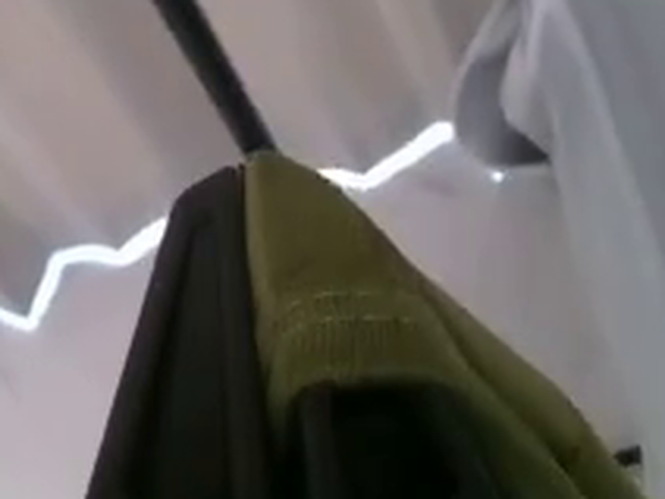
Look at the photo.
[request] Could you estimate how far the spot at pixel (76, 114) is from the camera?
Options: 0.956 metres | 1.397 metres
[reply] 1.397 metres
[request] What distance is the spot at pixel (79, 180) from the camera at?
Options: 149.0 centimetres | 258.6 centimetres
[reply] 149.0 centimetres
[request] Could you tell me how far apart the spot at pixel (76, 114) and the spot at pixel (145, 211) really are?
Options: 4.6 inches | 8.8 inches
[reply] 8.8 inches
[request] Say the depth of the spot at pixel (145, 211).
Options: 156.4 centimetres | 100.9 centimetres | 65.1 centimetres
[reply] 156.4 centimetres
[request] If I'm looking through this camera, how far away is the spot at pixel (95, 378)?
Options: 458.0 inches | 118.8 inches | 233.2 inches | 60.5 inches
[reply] 60.5 inches
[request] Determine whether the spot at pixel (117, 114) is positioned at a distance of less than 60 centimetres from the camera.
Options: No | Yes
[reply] No
